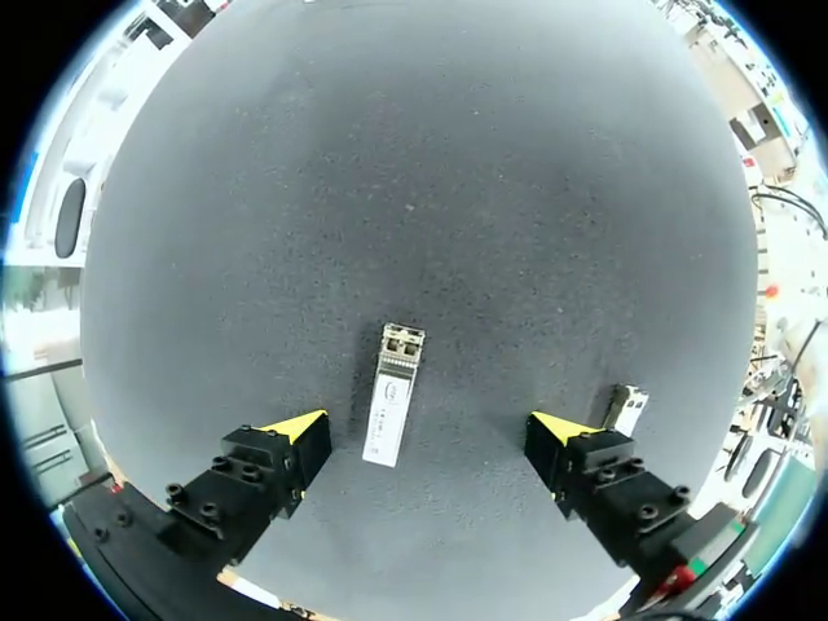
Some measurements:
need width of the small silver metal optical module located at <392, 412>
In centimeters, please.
1.3 centimeters
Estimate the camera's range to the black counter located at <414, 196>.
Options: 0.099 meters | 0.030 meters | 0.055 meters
0.099 meters
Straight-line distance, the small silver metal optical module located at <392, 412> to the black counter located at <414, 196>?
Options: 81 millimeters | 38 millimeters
81 millimeters
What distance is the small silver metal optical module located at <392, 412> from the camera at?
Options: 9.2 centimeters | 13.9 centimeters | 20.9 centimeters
9.2 centimeters
